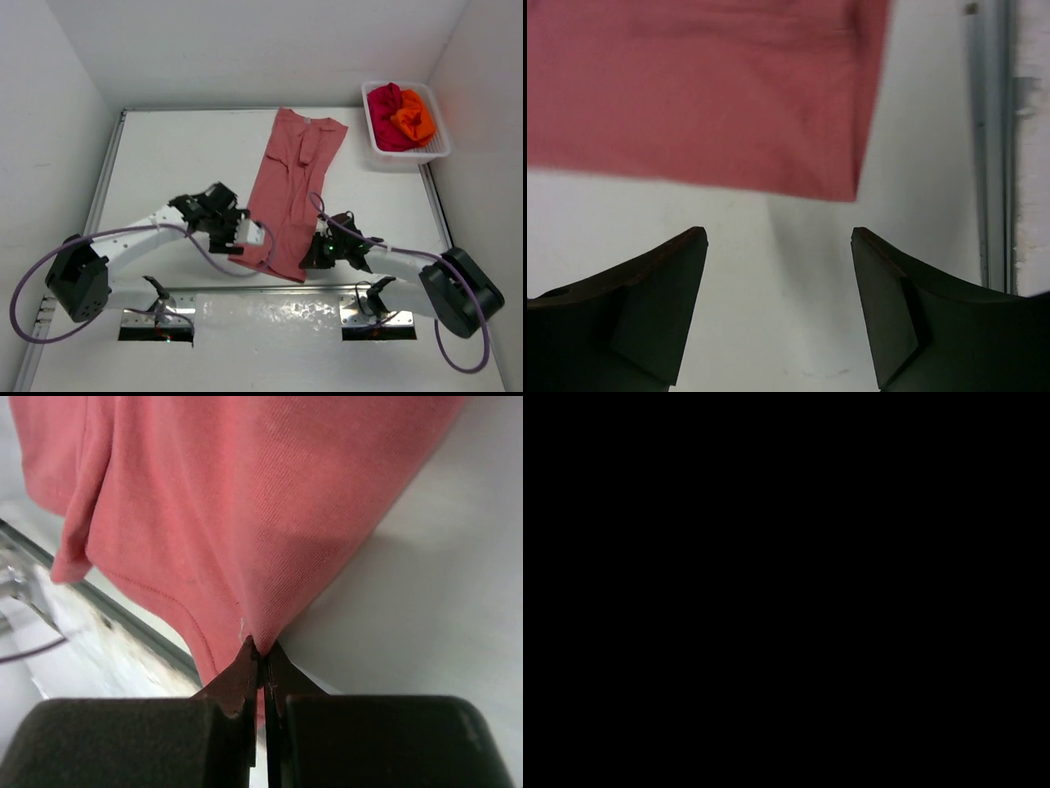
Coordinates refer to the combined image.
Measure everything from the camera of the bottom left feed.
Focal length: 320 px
Q1. Give me the range from the camera to the spot at pixel column 322, row 517. Give it in inches. Digits only.
A1. 3.8

Q2. So how far away from us is the spot at pixel column 465, row 636 in this picture? Give it in inches. Digits only.
A2. 3.6

Q3. How far back from the lens is the cloth at column 245, row 519? Give it in inches. Digits only.
A3. 4.2

Q4. Determine the additional camera distance of the spot at pixel column 45, row 432 over the spot at pixel column 244, row 542. Give it in inches. Digits only.
A4. 3.1

Q5. Tell me the distance from the viewpoint to the spot at pixel column 43, row 529. Give it in inches. Digits only.
A5. 11.0

Q6. Camera-to-spot at pixel column 53, row 733 range? Give it in inches. Digits only.
A6. 1.3

Q7. Taking depth into account, what's the distance between the spot at pixel column 465, row 636 and the cloth at column 245, row 519? Give it in inches. Digits only.
A7. 3.0

